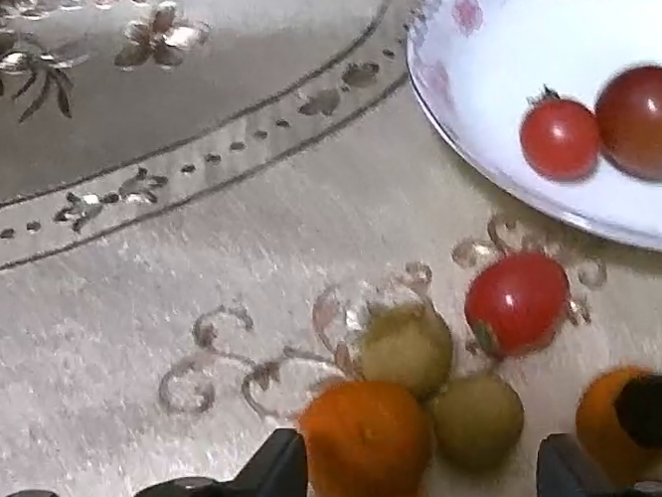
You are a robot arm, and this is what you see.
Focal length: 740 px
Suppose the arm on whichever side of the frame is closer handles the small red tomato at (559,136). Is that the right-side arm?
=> yes
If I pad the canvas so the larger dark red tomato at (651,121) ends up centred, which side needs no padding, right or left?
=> left
